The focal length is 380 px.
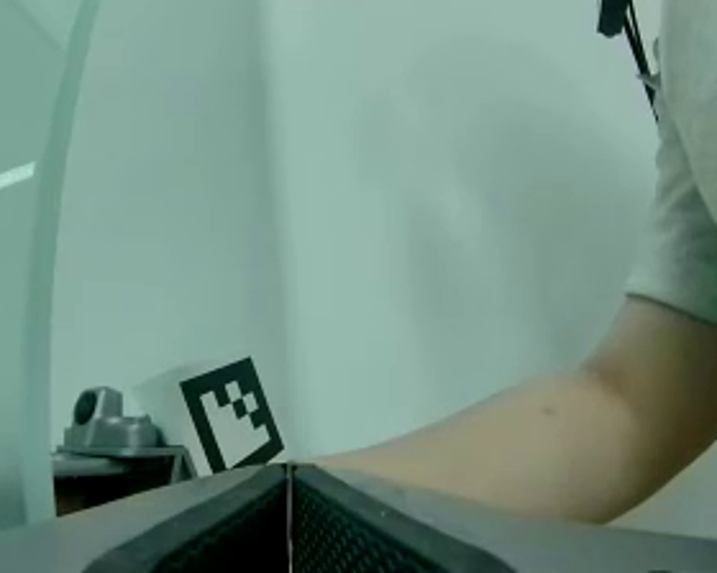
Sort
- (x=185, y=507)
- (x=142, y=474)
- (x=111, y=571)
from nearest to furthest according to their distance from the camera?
1. (x=111, y=571)
2. (x=185, y=507)
3. (x=142, y=474)

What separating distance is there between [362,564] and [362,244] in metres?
0.392

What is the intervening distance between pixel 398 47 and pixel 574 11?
0.252 meters

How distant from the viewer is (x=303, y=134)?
0.477 meters

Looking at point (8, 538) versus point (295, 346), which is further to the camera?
point (295, 346)

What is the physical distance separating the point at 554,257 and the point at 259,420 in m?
0.377

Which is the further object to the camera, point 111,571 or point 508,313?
point 508,313

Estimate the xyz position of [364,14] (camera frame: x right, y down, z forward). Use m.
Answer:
(0.022, -0.390, 0.490)

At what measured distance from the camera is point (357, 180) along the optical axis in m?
0.460

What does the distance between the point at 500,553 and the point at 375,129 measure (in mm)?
467

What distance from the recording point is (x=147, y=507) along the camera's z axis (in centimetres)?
7.1

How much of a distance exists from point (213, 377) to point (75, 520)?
0.106 metres

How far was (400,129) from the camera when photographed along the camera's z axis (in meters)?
0.457

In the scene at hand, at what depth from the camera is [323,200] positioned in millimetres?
465

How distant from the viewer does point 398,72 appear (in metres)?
0.468

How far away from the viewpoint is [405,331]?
0.433 m

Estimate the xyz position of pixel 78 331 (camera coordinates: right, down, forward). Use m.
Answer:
(-0.334, 0.056, 0.387)

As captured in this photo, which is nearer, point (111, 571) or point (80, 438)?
point (111, 571)

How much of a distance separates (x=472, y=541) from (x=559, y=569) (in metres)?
0.017

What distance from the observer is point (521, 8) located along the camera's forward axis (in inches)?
17.80

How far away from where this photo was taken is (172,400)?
14.1cm

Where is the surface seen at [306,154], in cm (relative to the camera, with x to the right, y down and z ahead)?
(-6.4, -16.9, 47.4)

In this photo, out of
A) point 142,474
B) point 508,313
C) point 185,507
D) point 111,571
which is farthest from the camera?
point 508,313
